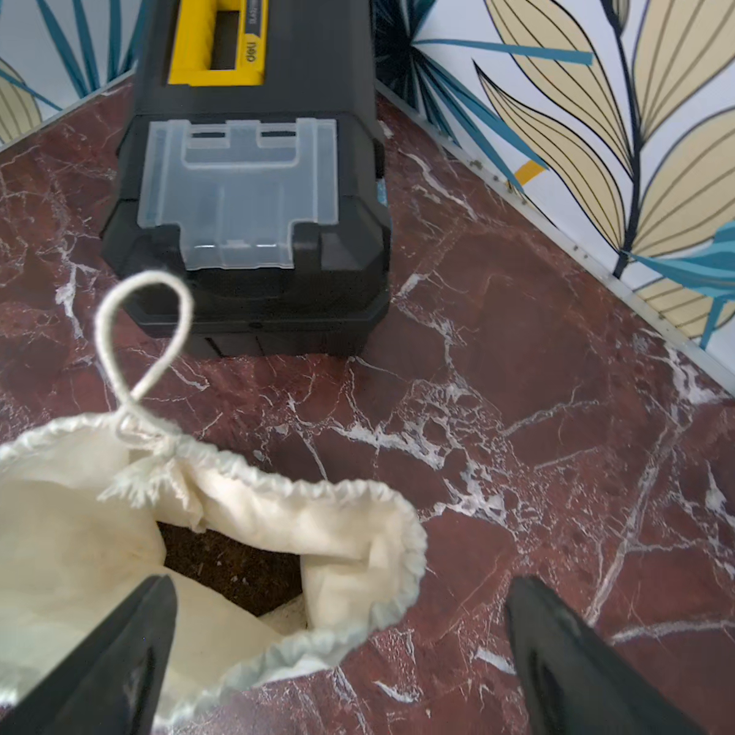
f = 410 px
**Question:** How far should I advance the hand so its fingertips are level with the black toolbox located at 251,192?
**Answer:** 22.5 cm.

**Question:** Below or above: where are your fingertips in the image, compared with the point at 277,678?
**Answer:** Above.

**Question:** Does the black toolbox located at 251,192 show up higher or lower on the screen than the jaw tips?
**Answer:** Higher.

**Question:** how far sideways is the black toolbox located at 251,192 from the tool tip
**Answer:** Left by 6.0 cm.

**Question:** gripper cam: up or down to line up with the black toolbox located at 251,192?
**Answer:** Up.

